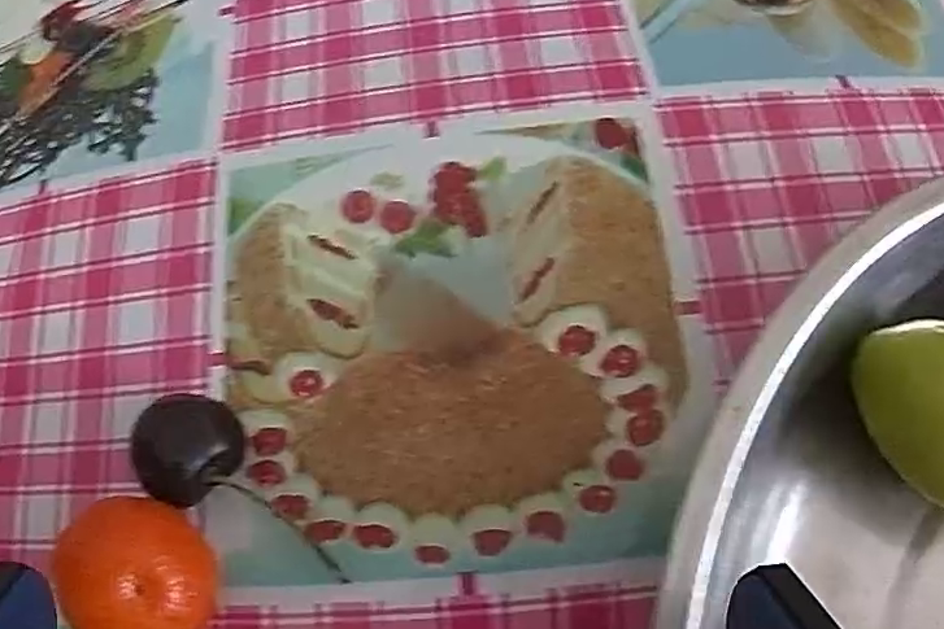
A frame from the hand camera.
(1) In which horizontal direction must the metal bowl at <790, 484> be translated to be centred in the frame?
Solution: Left
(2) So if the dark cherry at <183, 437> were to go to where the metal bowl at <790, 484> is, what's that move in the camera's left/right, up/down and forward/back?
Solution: 0.132 m to the right, 0.009 m down and 0.018 m back
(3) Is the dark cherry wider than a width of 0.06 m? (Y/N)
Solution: N
